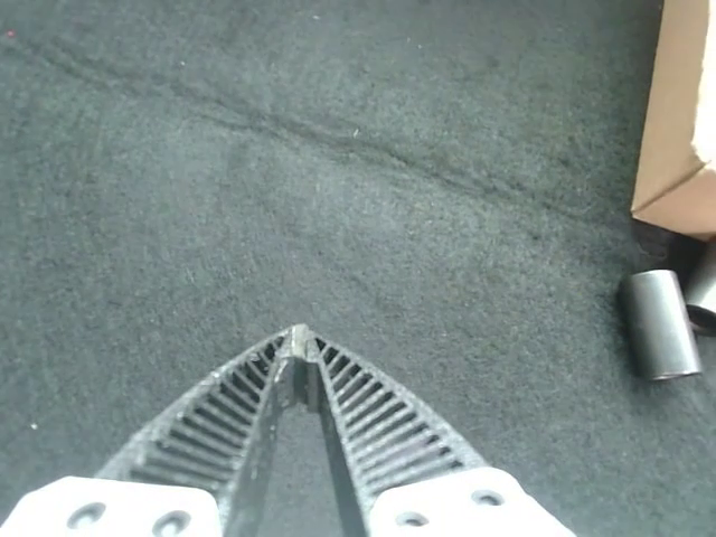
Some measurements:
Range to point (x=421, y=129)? 19 cm
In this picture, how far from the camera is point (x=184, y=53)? 19 cm
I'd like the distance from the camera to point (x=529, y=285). 17 cm
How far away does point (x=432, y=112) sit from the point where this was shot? 19 cm
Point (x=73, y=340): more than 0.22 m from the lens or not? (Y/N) N
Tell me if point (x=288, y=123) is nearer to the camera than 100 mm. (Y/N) N
